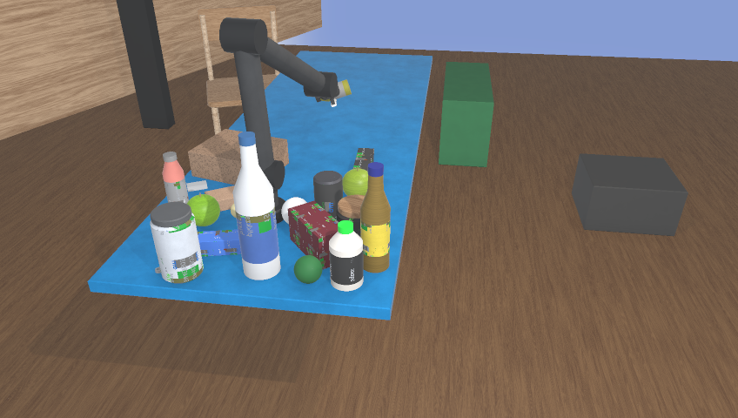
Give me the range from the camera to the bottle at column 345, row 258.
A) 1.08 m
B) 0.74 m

A) 1.08 m

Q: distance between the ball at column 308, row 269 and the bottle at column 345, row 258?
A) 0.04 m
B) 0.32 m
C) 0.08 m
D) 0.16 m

C) 0.08 m

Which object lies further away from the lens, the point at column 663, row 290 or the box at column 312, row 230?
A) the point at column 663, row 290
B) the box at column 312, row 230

A) the point at column 663, row 290

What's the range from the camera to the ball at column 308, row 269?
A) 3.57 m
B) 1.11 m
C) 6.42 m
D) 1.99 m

B) 1.11 m

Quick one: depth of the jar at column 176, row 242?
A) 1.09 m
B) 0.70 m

A) 1.09 m

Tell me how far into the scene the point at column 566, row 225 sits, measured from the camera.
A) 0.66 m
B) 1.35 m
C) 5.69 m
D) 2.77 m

D) 2.77 m

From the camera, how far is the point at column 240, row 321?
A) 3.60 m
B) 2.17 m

B) 2.17 m

